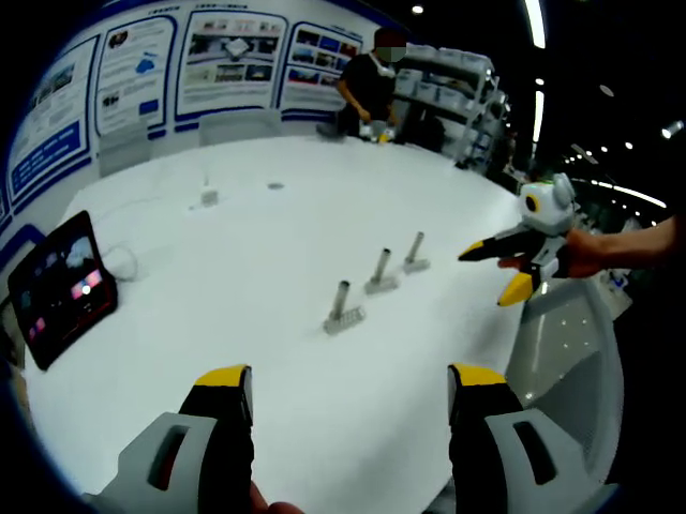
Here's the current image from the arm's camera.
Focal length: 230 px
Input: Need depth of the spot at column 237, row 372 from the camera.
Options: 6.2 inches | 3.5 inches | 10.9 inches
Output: 3.5 inches
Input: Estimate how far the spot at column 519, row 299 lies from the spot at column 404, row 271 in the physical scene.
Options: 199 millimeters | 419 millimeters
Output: 199 millimeters
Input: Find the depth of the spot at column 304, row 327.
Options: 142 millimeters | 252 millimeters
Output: 252 millimeters
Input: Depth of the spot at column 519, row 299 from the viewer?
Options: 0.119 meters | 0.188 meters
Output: 0.188 meters
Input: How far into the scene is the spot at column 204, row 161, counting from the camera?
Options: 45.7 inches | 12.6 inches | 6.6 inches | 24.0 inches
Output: 24.0 inches
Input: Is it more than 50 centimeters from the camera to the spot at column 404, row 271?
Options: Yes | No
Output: No
